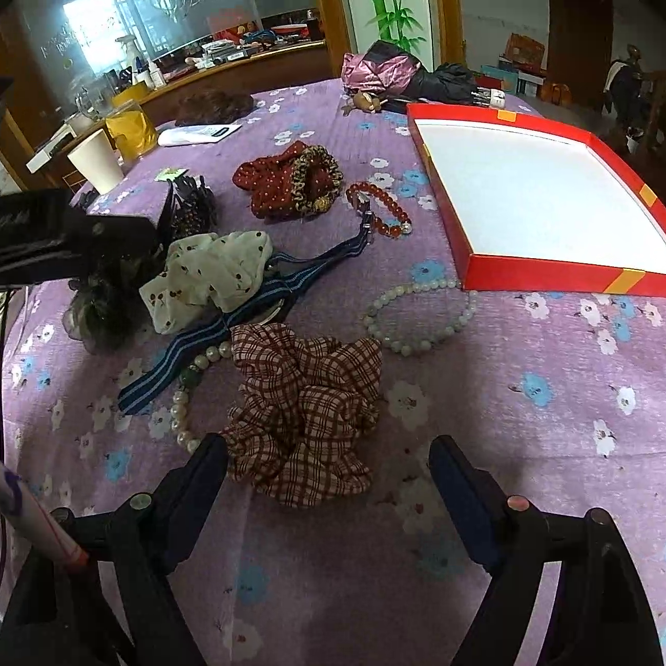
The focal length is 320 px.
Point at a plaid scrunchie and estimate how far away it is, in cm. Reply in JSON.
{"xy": [306, 405], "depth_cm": 13.2}
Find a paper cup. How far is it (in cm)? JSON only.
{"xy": [96, 159], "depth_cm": 32.5}
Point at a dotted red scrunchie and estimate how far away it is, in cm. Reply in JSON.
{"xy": [272, 182], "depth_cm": 21.6}
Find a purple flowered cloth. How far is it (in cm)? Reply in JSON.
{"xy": [539, 436], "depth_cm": 13.3}
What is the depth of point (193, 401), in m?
0.175
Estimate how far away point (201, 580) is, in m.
0.125
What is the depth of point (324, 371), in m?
0.135
